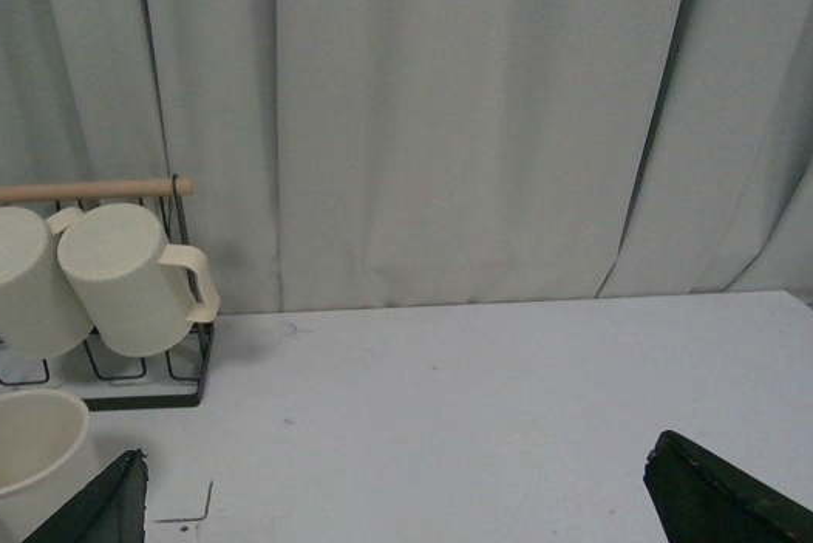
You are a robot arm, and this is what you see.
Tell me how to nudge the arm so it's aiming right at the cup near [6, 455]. Depth aside, aligning with the cup near [6, 455] needs a move of 22.1 cm to the left and 21.7 cm down.
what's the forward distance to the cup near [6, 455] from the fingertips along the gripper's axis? Projected onto the approach axis, the distance from the fingertips to the cup near [6, 455] comes to 23.2 cm.
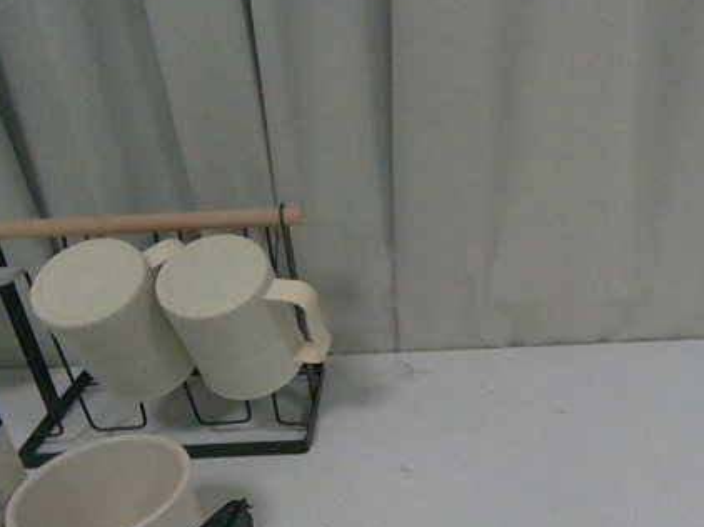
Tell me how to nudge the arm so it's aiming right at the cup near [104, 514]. Depth aside, aligning with the cup near [104, 514] needs a move of 22.1 cm to the left and 22.5 cm down.
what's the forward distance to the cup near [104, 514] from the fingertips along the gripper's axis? Projected onto the approach axis, the distance from the fingertips to the cup near [104, 514] comes to 23.2 cm.
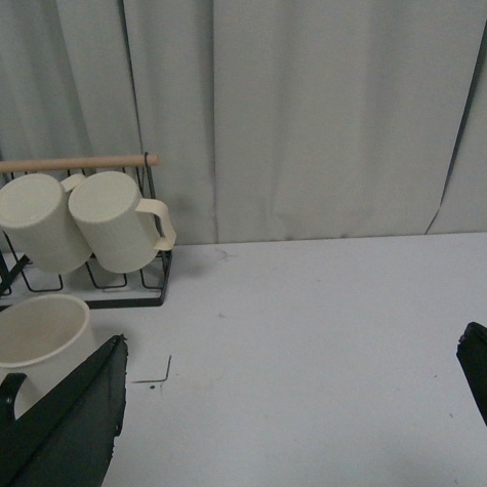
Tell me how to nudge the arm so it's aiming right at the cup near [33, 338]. Depth aside, aligning with the cup near [33, 338] needs a move of 22.2 cm to the left and 21.8 cm down.
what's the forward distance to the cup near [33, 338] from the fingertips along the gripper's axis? Projected onto the approach axis, the distance from the fingertips to the cup near [33, 338] comes to 23.2 cm.
